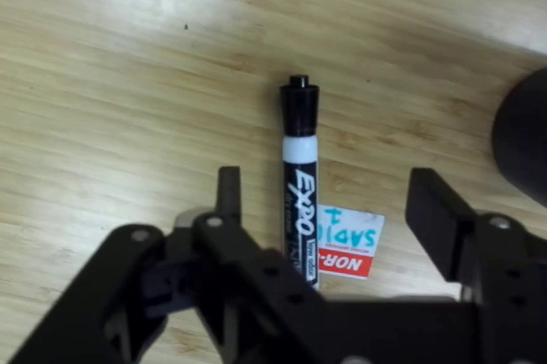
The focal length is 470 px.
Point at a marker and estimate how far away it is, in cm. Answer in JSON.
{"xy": [298, 94], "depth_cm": 21.5}
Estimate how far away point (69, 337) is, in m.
0.082
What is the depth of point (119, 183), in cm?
23.8
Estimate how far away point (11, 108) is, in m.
0.226
